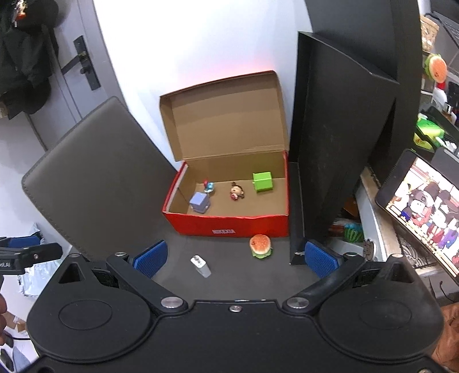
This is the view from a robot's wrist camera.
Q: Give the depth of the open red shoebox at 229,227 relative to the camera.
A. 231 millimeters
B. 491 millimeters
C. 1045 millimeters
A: B. 491 millimeters
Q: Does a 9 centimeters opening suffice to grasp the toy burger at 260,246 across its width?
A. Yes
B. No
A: A. Yes
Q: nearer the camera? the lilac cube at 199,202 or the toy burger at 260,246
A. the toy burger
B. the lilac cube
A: A. the toy burger
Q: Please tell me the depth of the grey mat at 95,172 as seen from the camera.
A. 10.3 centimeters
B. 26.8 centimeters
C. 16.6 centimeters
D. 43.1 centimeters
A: D. 43.1 centimeters
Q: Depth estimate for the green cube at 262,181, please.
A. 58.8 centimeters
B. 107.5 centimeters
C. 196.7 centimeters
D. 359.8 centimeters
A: A. 58.8 centimeters
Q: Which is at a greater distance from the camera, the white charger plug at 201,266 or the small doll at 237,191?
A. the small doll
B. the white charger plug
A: A. the small doll
